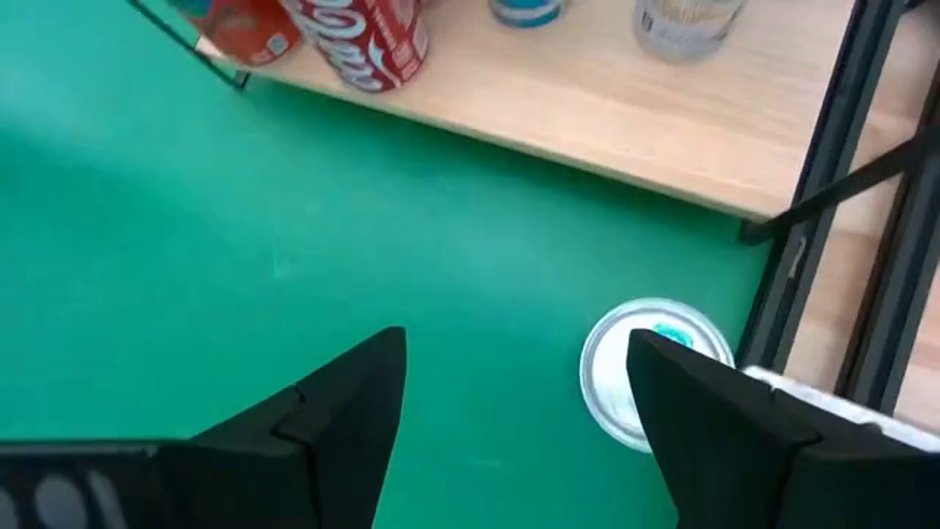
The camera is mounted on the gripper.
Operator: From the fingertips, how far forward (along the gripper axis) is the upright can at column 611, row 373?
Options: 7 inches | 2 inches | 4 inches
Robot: 2 inches
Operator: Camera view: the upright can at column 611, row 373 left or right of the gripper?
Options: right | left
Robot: right
